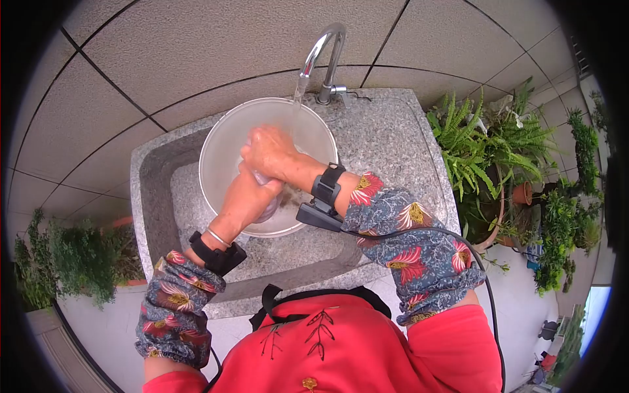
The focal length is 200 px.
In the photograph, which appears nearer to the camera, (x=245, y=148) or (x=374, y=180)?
(x=374, y=180)

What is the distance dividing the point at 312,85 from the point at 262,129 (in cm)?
30.2

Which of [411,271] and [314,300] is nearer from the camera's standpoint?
[411,271]

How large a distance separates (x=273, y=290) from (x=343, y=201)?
0.229m

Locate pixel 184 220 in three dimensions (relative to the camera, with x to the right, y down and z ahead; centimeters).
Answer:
(-47.2, 6.1, 62.9)

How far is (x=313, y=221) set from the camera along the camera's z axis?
300 mm

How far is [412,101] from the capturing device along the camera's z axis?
562 mm

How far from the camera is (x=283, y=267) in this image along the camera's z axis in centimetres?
65.6

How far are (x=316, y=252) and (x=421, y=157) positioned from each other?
460 mm

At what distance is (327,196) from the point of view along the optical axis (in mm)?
263

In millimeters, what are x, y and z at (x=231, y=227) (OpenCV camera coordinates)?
(-118, 35, 274)

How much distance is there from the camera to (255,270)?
0.644 meters

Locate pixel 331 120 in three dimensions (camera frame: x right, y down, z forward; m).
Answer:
(0.050, -0.228, 0.517)

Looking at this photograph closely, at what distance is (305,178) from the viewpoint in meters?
0.273

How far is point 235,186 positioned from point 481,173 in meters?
0.713

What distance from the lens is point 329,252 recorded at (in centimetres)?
67.4

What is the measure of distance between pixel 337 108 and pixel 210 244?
0.468 metres

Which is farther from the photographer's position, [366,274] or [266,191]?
[366,274]

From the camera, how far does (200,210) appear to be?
25.34 inches

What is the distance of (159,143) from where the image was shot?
0.449 metres

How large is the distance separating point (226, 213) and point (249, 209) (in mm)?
36

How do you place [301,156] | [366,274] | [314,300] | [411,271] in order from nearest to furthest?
[411,271] → [301,156] → [314,300] → [366,274]

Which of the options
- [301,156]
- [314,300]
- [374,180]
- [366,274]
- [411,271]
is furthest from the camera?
[366,274]
